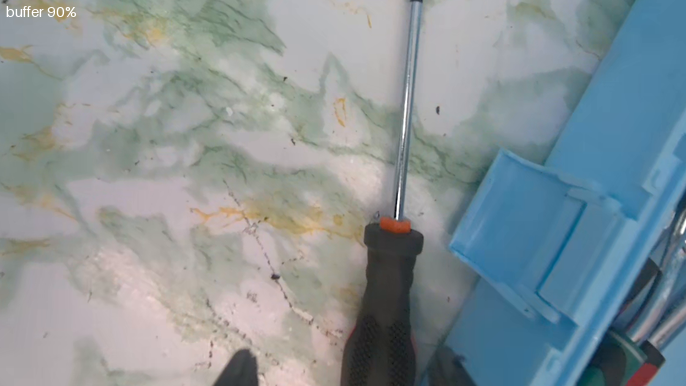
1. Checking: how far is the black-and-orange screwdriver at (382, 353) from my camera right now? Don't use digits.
one hundred fifty-eight millimetres
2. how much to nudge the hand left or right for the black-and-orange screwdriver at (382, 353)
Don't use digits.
eighteen millimetres right
